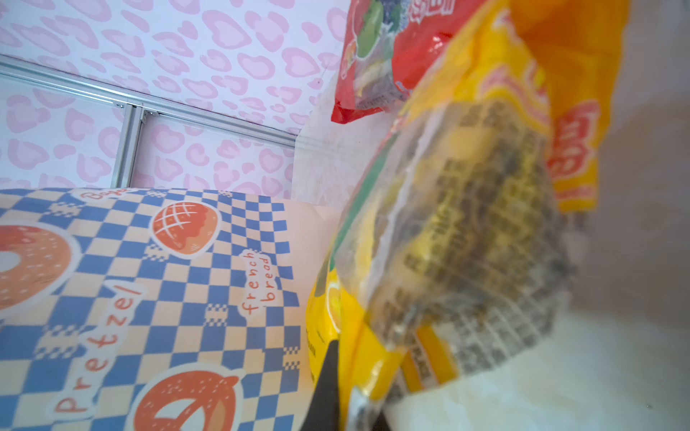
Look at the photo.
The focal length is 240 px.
deeper of point (405, 35) and point (103, 275)	point (405, 35)
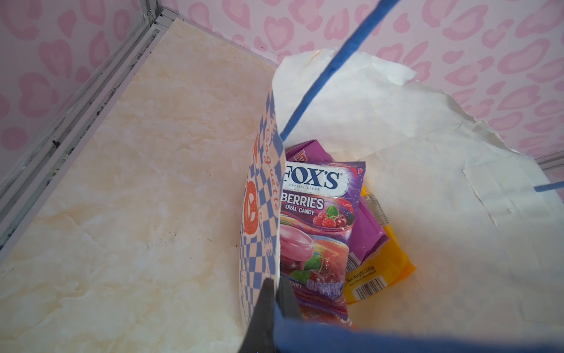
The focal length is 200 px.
deeper of point (415, 28) and point (159, 281)	point (415, 28)
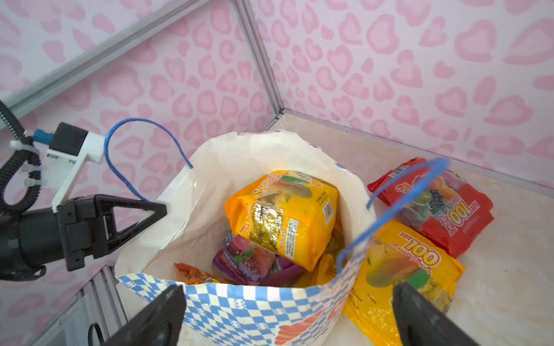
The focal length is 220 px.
deeper of the outer yellow packet @ (412, 263) and point (67, 92)	point (67, 92)
